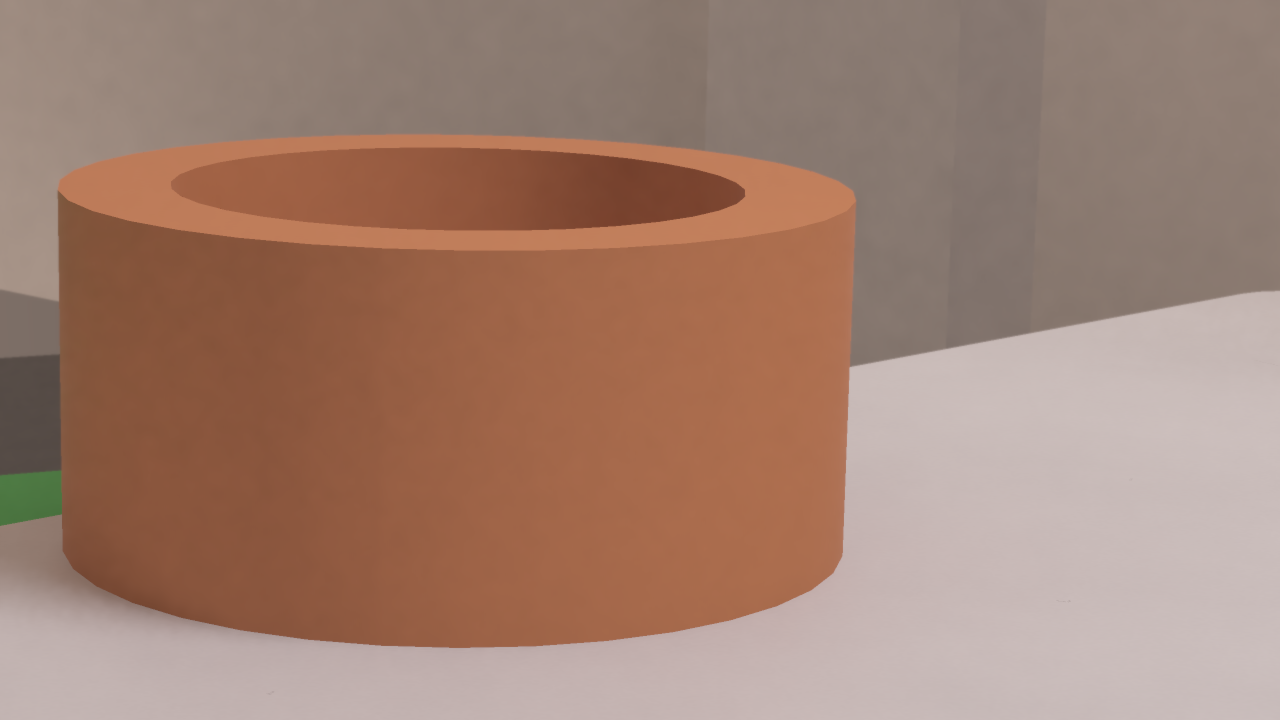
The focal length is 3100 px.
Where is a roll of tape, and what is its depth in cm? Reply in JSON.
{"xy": [453, 386], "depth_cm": 36.4}
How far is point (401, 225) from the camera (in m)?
0.450
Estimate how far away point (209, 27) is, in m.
5.052
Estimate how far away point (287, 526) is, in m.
0.370
